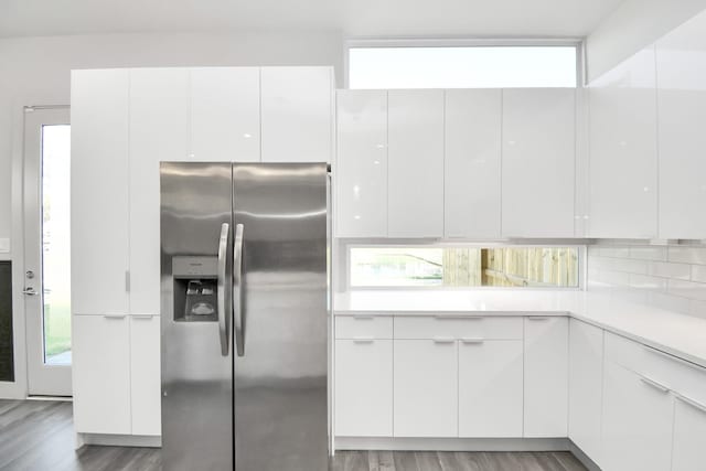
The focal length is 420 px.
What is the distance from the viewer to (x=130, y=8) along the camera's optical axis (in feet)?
9.59

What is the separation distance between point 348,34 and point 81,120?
1.97 metres

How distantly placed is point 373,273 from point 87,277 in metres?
1.94

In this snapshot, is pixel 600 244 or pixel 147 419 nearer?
pixel 147 419

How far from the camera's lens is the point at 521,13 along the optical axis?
298 cm

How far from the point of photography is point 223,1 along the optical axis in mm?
2840

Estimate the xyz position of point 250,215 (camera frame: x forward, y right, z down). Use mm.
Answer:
(2137, -514, -100)

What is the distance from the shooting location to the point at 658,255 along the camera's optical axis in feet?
8.59

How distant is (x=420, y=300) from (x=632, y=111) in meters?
1.68

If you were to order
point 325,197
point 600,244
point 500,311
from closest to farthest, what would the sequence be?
point 325,197, point 500,311, point 600,244

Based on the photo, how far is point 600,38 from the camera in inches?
123

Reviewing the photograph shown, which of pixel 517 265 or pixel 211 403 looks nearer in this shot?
pixel 211 403

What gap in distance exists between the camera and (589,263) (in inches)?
130

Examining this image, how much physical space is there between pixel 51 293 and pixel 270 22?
2.75 metres

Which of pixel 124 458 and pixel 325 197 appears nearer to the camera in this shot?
pixel 325 197

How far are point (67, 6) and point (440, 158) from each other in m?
2.76

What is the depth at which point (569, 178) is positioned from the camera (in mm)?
2920

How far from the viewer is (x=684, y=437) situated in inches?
64.8

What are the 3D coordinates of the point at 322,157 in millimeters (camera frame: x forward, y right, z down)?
(2639, -189, -487)

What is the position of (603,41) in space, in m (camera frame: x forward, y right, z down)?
(3.10, 1.83, -1.42)

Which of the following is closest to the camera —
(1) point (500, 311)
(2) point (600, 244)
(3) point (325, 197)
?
(3) point (325, 197)

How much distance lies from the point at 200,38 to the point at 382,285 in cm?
237

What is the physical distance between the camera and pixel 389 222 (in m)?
2.96
